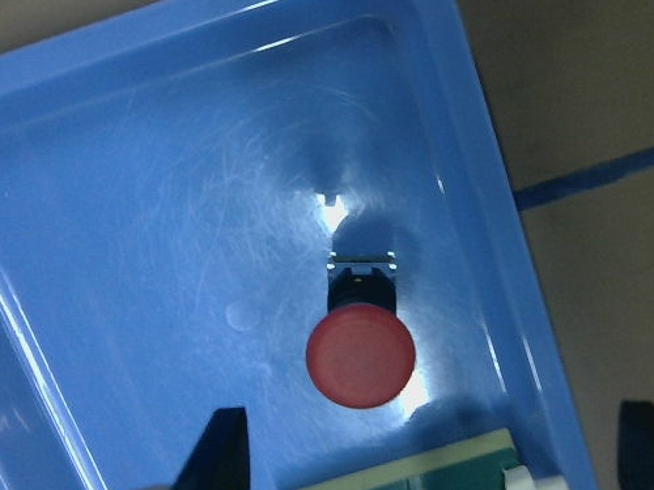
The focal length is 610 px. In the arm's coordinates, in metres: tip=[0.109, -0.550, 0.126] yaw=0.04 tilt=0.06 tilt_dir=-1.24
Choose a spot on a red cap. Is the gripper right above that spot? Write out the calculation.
Red cap: at (361, 352)
Going straight down, the gripper lands at: (415, 338)
Gap right in the picture ≈ -0.019 m
Gap up in the picture ≈ -0.003 m
Picture right, in the arm's axes = (cos(yaw), sin(yaw)) = (cos(0.04), sin(0.04)) = (0.999, 0.040)
Picture up, in the arm's axes = (-sin(yaw), cos(yaw)) = (-0.040, 0.999)
Move = gap right × picture right + gap up × picture up = -0.019 × (0.999, 0.040) + (-0.003) × (-0.040, 0.999) = (-0.019, -0.004) m
Target = tip + move = (0.109, -0.550) + (-0.019, -0.004) = (0.090, -0.554) m
Length of the move = √((-0.019)² + (-0.004)²) = 0.019 m
Lined up (within 0.02 m)? 0.019 < 0.02, so yes
